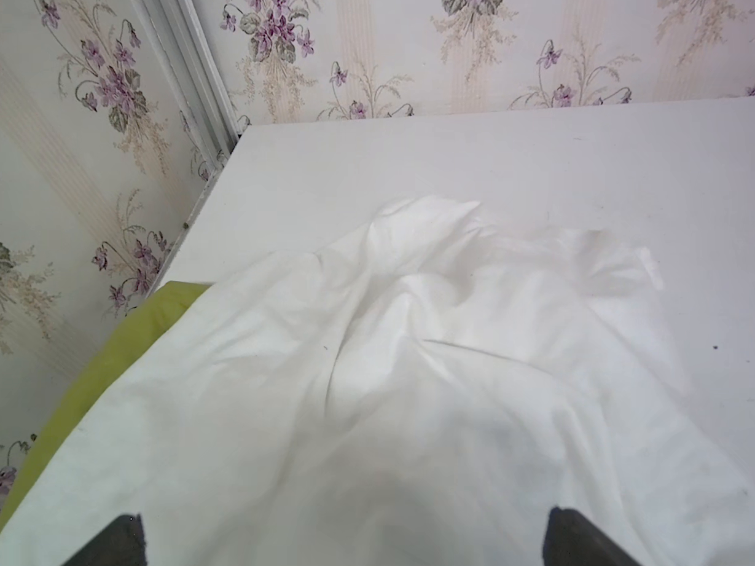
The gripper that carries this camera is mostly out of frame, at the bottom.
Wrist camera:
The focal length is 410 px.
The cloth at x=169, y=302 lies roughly 25.2 centimeters from the fingertips.
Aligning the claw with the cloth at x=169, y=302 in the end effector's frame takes 12.8 centimeters left and 5.1 centimeters down.
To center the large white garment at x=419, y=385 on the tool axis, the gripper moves 4.0 centimeters right and 4.7 centimeters down.
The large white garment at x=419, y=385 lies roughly 12.9 centimeters from the fingertips.
